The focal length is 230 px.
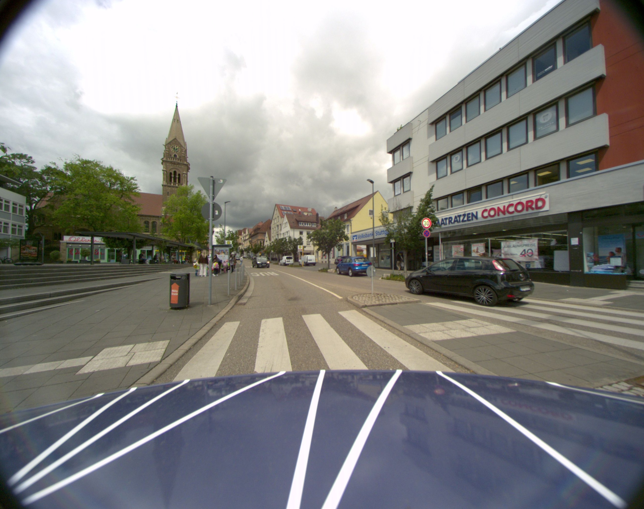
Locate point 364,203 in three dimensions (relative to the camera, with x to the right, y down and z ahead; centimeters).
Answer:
(740, -950, 4043)

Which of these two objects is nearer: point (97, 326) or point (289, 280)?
point (97, 326)

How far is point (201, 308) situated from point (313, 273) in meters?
15.8

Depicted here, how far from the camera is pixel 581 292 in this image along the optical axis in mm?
9342

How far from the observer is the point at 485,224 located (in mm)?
13773

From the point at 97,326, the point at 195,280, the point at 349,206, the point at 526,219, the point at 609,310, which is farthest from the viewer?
the point at 349,206

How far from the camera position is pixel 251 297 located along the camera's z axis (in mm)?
9490

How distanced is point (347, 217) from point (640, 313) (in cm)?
3636

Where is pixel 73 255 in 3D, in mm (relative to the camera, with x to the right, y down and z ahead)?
(-42043, -185, 38019)

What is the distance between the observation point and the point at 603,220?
31.7 ft

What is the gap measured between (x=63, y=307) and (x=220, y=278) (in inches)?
356

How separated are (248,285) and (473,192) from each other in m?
19.2

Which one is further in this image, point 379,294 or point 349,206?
point 349,206

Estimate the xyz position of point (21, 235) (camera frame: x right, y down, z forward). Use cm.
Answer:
(-4891, -344, 3664)

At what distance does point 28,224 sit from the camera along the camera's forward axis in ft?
124

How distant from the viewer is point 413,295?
9288mm

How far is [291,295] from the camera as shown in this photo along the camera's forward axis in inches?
393

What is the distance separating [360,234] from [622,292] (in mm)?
19583

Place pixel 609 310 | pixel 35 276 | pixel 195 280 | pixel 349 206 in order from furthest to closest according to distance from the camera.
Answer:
pixel 349 206 > pixel 195 280 > pixel 35 276 > pixel 609 310

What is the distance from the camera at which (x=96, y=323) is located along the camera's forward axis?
5.40m

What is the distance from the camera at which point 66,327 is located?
5151 mm

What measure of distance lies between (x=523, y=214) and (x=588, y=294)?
480cm

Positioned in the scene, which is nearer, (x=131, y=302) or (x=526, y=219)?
(x=131, y=302)
